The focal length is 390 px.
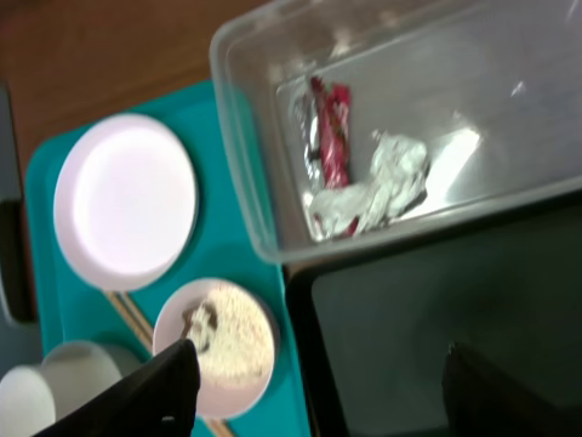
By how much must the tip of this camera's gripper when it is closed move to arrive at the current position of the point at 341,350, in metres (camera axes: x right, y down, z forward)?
(0.039, 0.085, 0.259)

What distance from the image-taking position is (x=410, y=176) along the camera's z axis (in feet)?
0.980

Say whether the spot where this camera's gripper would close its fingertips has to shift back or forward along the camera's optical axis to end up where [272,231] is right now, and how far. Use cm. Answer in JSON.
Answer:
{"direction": "forward", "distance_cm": 19.9}

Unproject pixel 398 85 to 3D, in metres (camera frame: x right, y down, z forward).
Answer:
(0.097, -0.120, 0.348)

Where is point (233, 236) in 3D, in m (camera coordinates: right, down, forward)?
(-0.057, 0.018, 0.402)

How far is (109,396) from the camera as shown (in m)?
0.068

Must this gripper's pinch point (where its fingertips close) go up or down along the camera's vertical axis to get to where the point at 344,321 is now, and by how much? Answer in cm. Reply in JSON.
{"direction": "down", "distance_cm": 5.8}

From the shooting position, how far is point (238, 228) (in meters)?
0.400

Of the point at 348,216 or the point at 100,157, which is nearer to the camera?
the point at 348,216

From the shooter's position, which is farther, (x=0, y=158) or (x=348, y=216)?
(x=0, y=158)

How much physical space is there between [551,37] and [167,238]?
0.399 metres

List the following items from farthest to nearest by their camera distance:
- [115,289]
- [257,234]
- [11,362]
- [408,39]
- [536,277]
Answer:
1. [11,362]
2. [115,289]
3. [408,39]
4. [536,277]
5. [257,234]

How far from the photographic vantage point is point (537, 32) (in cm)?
30.9

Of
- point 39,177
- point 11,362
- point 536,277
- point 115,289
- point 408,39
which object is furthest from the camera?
point 39,177

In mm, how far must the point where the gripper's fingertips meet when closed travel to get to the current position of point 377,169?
232

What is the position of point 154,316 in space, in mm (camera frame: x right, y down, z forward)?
(-144, 104, 429)

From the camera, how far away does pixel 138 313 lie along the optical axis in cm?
43.1

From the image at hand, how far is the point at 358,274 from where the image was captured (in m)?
0.352

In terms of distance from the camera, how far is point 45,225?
48.9cm

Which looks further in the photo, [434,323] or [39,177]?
[39,177]

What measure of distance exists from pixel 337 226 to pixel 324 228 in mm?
13

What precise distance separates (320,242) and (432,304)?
10.9 centimetres

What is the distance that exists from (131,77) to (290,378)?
1.229 feet

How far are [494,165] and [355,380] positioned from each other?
0.725ft

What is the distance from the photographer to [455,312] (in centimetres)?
32.0

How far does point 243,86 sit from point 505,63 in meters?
0.221

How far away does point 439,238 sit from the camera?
32.7 cm
